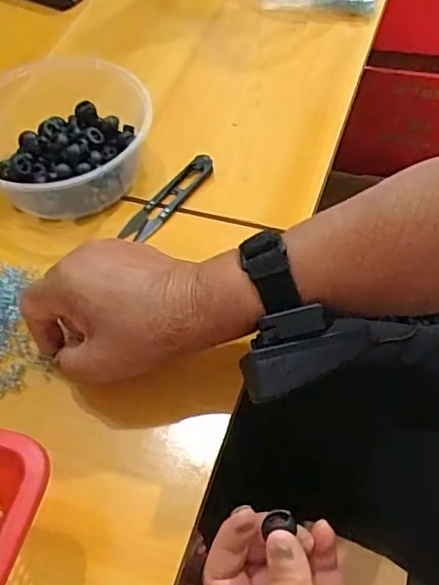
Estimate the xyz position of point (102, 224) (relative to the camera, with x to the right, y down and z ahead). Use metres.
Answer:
(-0.090, -0.051, 0.451)

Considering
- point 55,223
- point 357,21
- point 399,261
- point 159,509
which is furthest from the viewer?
point 357,21

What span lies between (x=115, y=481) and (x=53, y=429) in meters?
0.05

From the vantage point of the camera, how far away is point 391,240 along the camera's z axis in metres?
0.29

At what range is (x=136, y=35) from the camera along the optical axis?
0.58 meters

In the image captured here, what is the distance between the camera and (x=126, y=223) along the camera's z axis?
453mm

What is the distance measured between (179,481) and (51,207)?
235 mm

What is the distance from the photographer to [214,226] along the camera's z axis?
0.45 meters

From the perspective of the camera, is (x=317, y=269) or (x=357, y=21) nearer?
(x=317, y=269)

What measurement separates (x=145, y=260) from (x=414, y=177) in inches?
6.12

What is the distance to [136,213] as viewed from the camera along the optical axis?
45.5 centimetres

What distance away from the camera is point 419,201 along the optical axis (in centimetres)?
29.2

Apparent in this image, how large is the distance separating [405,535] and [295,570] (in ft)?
0.50

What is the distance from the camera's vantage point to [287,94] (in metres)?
0.54

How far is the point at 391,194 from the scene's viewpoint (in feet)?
0.99

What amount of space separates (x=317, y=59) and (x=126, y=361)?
0.38m

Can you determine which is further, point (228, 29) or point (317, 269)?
point (228, 29)

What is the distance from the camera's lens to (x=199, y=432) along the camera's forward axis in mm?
346

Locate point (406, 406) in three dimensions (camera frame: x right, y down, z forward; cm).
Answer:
(12.5, 7.6, 37.5)

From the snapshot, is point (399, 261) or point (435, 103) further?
point (435, 103)

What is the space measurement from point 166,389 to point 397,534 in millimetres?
189

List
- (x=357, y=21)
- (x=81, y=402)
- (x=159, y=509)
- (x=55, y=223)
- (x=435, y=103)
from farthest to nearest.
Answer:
(x=435, y=103)
(x=357, y=21)
(x=55, y=223)
(x=81, y=402)
(x=159, y=509)

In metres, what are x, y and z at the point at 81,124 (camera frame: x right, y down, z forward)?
(-0.113, -0.136, 0.486)
